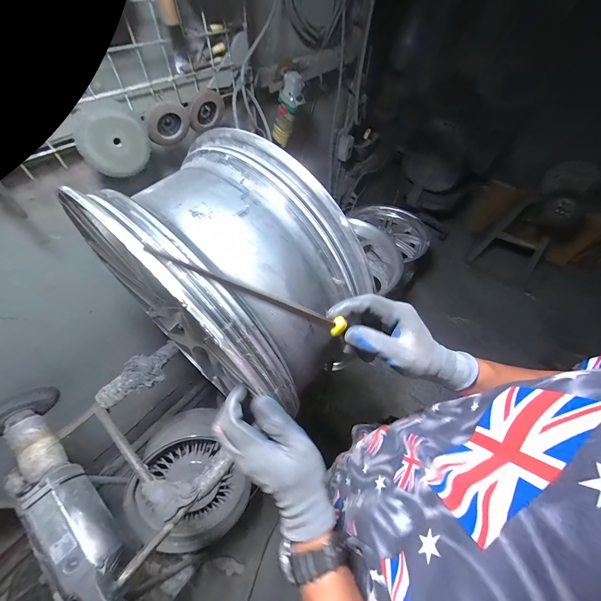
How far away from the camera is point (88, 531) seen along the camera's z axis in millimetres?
429

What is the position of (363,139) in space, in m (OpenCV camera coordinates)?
(0.299, -0.765, 1.229)

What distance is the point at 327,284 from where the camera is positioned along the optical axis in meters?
0.37

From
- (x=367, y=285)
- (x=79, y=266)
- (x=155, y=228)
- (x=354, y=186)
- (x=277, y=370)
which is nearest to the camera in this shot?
(x=155, y=228)

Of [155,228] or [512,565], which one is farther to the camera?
[155,228]

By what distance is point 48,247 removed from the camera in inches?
20.76

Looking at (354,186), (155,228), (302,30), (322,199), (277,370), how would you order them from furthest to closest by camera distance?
1. (354,186)
2. (302,30)
3. (322,199)
4. (277,370)
5. (155,228)

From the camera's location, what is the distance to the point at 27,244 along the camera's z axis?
1.634ft

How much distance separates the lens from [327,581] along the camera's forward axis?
0.24 m

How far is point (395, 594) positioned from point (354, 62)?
4.135ft

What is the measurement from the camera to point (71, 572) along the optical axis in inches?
15.75

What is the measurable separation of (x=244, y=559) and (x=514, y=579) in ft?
3.86

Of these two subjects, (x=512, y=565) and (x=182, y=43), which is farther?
(x=182, y=43)

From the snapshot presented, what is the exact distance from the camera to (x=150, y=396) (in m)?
1.03

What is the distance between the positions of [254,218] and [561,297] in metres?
1.97

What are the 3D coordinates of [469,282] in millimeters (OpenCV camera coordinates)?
(1063, -111, 1627)

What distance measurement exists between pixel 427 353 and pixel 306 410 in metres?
0.92

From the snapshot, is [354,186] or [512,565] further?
[354,186]

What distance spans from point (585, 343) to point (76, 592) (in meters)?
2.28

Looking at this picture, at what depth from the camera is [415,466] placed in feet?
0.86

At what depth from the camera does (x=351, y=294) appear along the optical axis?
0.39 meters

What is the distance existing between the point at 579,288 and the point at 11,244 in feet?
7.67

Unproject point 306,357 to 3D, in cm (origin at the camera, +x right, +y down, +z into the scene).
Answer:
(0.9, 8.4, 38.1)
